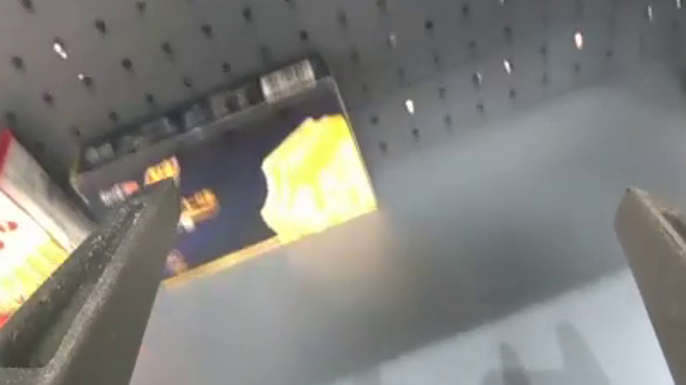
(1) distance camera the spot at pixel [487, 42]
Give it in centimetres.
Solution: roughly 37.5 cm
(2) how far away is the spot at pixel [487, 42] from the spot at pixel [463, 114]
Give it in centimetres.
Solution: roughly 5.2 cm
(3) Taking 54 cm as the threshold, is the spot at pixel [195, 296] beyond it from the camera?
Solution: no
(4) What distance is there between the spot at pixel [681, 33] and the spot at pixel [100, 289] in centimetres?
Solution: roughly 43.9 cm
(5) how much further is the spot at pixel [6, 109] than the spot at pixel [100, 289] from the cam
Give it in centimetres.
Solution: roughly 23.7 cm
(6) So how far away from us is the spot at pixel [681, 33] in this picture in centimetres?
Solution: roughly 40.4 cm
